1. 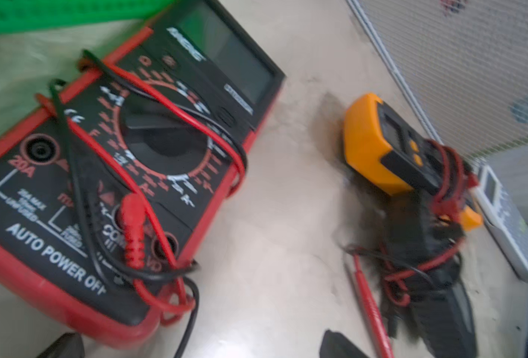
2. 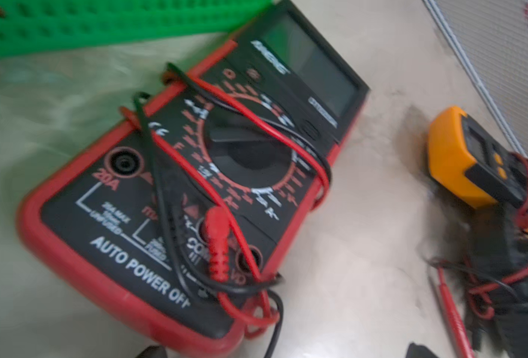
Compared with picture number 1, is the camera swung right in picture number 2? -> No.
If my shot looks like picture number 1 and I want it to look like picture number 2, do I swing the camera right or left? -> Left.
